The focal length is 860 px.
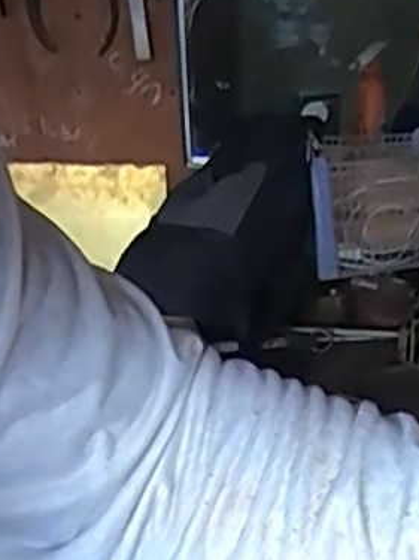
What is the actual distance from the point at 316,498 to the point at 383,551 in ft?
0.101

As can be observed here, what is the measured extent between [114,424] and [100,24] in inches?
68.29

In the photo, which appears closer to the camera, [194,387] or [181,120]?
[194,387]

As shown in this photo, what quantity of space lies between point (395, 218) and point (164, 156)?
0.743 m

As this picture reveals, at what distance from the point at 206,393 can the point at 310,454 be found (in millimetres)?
49

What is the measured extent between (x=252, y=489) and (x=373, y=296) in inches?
47.46

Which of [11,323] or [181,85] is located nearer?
[11,323]

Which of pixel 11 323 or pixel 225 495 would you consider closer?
pixel 11 323

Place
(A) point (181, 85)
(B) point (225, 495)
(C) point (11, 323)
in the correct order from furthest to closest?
(A) point (181, 85), (B) point (225, 495), (C) point (11, 323)

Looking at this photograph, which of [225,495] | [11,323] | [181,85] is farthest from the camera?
[181,85]

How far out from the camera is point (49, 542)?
1.102 ft

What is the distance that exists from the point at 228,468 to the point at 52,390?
70 mm

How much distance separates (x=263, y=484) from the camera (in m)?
0.301

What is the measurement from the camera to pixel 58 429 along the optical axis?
11.51 inches

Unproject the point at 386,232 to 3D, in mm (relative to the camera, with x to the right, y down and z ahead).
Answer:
(303, -81, 1470)

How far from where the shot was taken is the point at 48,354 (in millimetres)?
285

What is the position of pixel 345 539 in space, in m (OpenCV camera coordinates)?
(0.046, 0.089, 0.283)

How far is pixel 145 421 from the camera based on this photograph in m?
0.309

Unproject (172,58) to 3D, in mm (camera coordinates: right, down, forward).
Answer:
(-73, -464, 1975)

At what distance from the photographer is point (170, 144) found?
2.059 meters

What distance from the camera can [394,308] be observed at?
1445 millimetres

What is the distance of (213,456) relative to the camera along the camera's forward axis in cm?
31.1

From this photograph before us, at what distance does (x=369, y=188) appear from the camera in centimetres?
144.3
